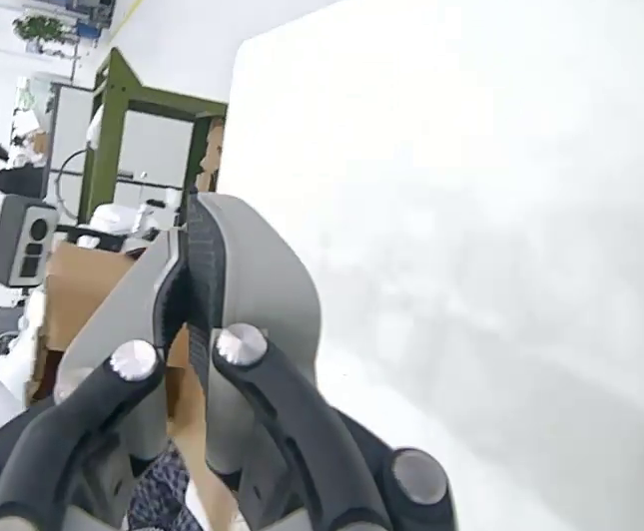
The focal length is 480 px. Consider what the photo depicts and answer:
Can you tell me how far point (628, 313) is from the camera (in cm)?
27.9

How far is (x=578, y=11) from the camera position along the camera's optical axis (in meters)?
0.30

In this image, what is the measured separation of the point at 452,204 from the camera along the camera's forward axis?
37.7 centimetres

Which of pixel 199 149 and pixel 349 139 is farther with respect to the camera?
pixel 199 149

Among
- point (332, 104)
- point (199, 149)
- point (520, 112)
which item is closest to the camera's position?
point (520, 112)

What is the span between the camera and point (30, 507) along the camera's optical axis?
56 mm

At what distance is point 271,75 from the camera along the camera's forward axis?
631 mm

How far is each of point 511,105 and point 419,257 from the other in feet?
0.43

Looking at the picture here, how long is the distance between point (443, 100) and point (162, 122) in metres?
0.94

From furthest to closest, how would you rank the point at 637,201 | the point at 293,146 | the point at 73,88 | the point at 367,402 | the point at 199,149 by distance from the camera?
the point at 73,88, the point at 199,149, the point at 293,146, the point at 367,402, the point at 637,201

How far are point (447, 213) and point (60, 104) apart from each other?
1.52m

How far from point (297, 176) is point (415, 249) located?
209mm

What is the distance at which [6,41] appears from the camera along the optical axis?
4.80 m

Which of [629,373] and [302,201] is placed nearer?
[629,373]

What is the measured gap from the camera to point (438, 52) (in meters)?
0.39

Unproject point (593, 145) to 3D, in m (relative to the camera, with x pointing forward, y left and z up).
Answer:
(0.292, -0.150, 0.068)

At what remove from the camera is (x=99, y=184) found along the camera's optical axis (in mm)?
942

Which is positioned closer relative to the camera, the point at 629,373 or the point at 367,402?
the point at 629,373

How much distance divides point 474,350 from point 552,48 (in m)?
0.20

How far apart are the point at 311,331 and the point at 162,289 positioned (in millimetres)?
33

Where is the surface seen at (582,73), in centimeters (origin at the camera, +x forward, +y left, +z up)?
(29.7, -15.0, 11.1)

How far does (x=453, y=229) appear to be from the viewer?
1.239 feet

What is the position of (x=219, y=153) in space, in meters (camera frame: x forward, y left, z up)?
(1.094, 0.244, 0.267)
